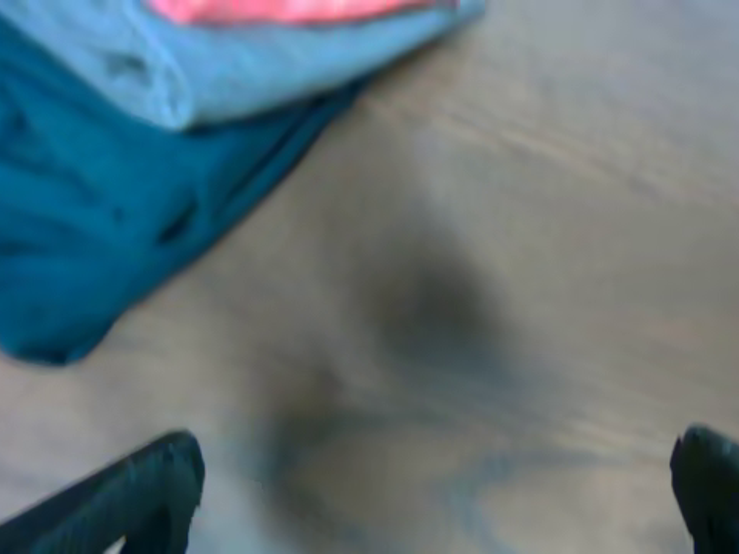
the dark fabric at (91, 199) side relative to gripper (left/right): left
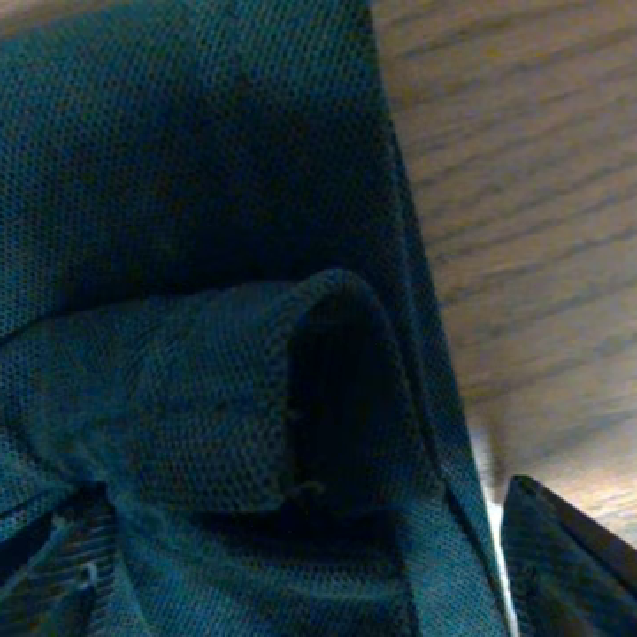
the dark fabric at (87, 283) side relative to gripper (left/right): left
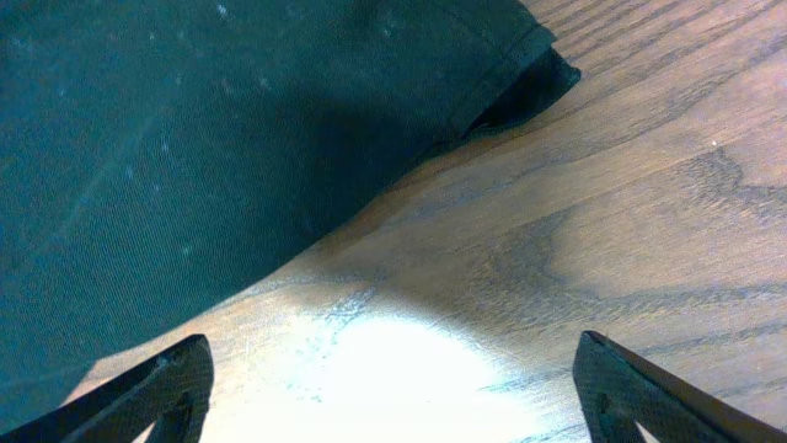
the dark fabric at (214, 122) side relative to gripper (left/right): left
